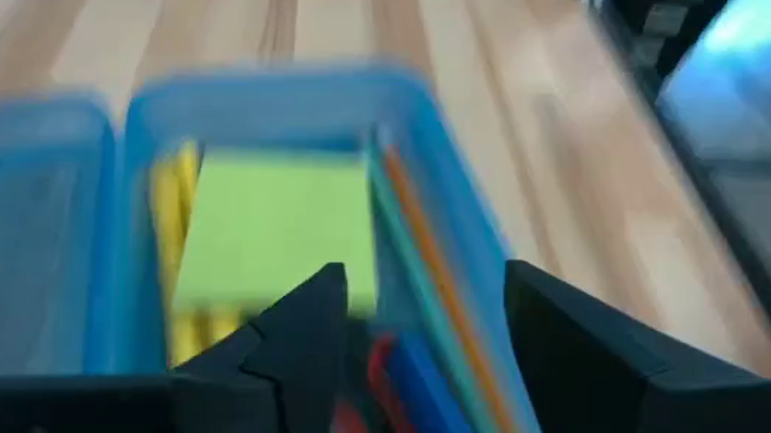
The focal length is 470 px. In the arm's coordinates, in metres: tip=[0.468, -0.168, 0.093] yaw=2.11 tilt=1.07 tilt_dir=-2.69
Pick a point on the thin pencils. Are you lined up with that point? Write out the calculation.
Thin pencils: at (412, 250)
Where the gripper would land, going straight down: (374, 396)
Error right in the image ≈ 0.016 m
Error up in the image ≈ 0.066 m
Image right, in the arm's axes = (cos(yaw), sin(yaw)) = (cos(2.11), sin(2.11)) = (-0.513, 0.858)
Image up, in the arm's axes = (-sin(yaw), cos(yaw)) = (-0.858, -0.513)
Move = error right × image right + error up × image up = 0.016 × (-0.513, 0.858) + 0.066 × (-0.858, -0.513) = (-0.065, -0.020) m
Target = tip + move = (0.468, -0.168) + (-0.065, -0.020) = (0.403, -0.188) m
Distance to move = √((-0.065)² + (-0.020)²) = 0.068 m
Lined up (within 0.02 m)? 0.068 ≥ 0.02, so no
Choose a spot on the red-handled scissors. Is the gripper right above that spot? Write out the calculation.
Red-handled scissors: at (376, 363)
Where the gripper would land, going straight down: (374, 396)
Error right in the image ≈ 0.000 m
Error up in the image ≈ 0.013 m
Image right, in the arm's axes = (cos(yaw), sin(yaw)) = (cos(2.11), sin(2.11)) = (-0.513, 0.858)
Image up, in the arm's axes = (-sin(yaw), cos(yaw)) = (-0.858, -0.513)
Move = error right × image right + error up × image up = 0.000 × (-0.513, 0.858) + 0.013 × (-0.858, -0.513) = (-0.011, -0.007) m
Target = tip + move = (0.468, -0.168) + (-0.011, -0.007) = (0.457, -0.175) m
Distance to move = √((-0.011)² + (-0.007)²) = 0.013 m
Lined up (within 0.02 m)? 0.013 < 0.02, so yes
